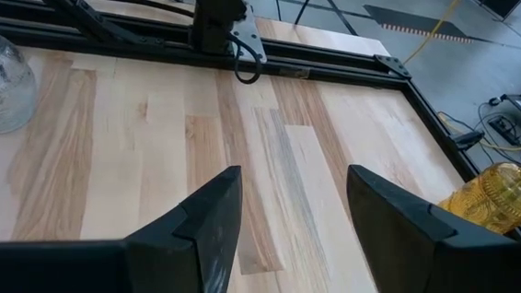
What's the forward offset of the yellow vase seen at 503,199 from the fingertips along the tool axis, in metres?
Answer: 0.173 m.
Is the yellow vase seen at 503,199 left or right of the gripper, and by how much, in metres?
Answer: Right 0.244 m.
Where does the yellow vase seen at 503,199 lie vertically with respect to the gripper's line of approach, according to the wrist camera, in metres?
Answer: Down 0.126 m.
